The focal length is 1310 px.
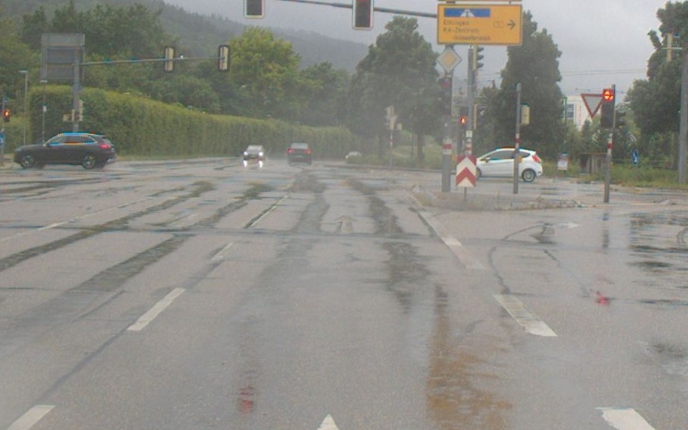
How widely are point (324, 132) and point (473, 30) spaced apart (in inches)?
215

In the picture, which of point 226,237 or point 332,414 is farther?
point 226,237

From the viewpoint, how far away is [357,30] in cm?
3990

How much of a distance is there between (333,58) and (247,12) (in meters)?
2.93

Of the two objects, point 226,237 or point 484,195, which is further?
point 484,195

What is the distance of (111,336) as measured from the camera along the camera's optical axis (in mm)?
10203

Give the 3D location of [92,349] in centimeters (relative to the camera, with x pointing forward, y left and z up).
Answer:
(962, 182, -92)

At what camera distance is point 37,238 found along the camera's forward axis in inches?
759

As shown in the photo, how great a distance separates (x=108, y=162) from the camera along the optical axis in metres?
61.8

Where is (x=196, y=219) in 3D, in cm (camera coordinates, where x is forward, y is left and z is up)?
(2449, 273, -8)

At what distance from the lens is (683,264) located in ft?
61.1

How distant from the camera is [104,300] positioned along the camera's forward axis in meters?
12.4

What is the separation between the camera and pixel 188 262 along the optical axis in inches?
640

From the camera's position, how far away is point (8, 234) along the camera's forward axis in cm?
1992

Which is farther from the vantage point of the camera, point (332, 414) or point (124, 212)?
point (124, 212)

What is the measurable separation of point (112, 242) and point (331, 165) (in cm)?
2139

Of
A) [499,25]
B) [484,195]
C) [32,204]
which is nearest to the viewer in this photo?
[32,204]

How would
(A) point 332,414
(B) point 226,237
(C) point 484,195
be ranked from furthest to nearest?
(C) point 484,195
(B) point 226,237
(A) point 332,414

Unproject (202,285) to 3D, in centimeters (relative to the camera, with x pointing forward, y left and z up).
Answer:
(1403, 150, -70)

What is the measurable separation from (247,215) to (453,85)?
8.91 m

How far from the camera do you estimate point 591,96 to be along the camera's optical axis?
39402mm

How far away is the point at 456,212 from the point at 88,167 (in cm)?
3516

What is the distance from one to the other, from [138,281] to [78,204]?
1548 cm
